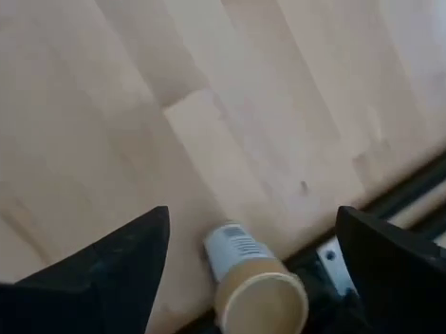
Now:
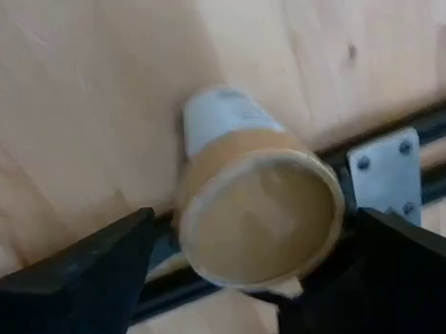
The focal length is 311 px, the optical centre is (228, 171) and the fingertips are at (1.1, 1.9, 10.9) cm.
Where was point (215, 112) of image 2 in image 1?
[227, 248]
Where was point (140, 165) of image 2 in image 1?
[179, 283]
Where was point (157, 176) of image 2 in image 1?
[192, 288]
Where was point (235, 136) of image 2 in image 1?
[243, 266]
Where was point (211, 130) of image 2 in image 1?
[227, 261]
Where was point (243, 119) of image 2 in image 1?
[244, 252]
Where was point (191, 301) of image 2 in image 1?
out of view
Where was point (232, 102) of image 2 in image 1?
[235, 240]
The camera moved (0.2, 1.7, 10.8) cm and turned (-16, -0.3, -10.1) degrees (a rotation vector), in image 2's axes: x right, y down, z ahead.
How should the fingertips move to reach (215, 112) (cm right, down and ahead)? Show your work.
In image 1: (227, 248)
Lens distortion: small
With the camera's turn undone = (227, 248) rotated by (16, 0.3, 10.1) degrees = (223, 159)
Parallax in y = 159 − 112 = 47 px
Pixels from centre = 159 − 171 = -12 px
Depth = (focal length × move down − pixels from centre × move ahead) / parallax = (311 × 1.7 − (-12) × 10.8) / 47 = (528.7 − (-129.6)) / 47 = 658.3 / 47 = 14.0 cm
Right of the camera = (x − centre x) × depth / focal length = (215 − 228) × 14.0 / 311 = -0.6 cm
Down from the camera = (y − centre y) × depth / focal length = (112 − 171) × 14.0 / 311 = -2.7 cm
Offset = (right, down, depth) − fingertips = (-0.6, -2.7, 14.0) − (1.1, 1.9, 10.9) = (-1.7, -4.6, 3.1) cm
Between the fingers? no
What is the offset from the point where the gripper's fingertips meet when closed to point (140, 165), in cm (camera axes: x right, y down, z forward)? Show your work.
In image 1: (179, 283)
Lens distortion: small
With the camera's turn undone = (179, 283) rotated by (16, 0.3, 10.1) degrees = (173, 183)
Parallax in x = 173 − 140 = 33 px
Pixels from centre = 173 − 228 = -55 px
Depth = (focal length × move right − pixels from centre × move ahead) / parallax = (311 × 0.2 − (-55) × 10.8) / 33 = (62.2 − (-594)) / 33 = 656.2 / 33 = 19.9 cm
Right of the camera = (x − centre x) × depth / focal length = (140 − 228) × 19.9 / 311 = -5.6 cm
Down from the camera = (y − centre y) × depth / focal length = (165 − 171) × 19.9 / 311 = -0.4 cm
Offset = (right, down, depth) − fingertips = (-5.6, -0.4, 19.9) − (1.1, 1.9, 10.9) = (-6.7, -2.3, 9.0) cm
Between the fingers? no
